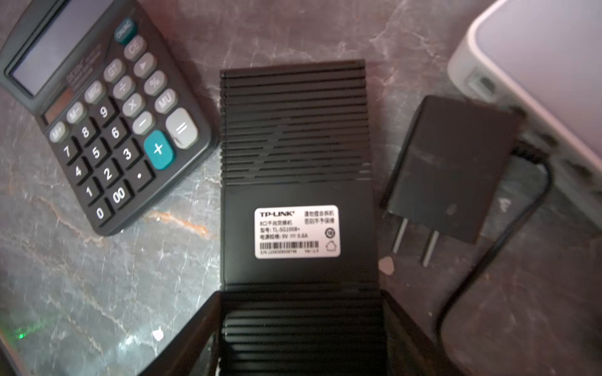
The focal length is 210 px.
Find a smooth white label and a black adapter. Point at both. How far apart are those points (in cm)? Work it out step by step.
Smooth white label: pixel (295, 231), depth ≈ 8.7 cm
Black adapter: pixel (461, 137), depth ≈ 8.2 cm
Offset in the image plane ≈ 7.3 cm
Depth offset = 8.7 − 8.2 = 0.5 cm
Straight-line distance = √(offset in the image plane² + depth offset²) = √(7.3² + 0.5²) = 7.3 cm
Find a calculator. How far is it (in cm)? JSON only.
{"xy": [91, 71], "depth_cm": 14.8}
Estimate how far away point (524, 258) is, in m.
0.094
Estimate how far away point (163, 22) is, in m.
0.168
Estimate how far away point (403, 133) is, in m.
0.112
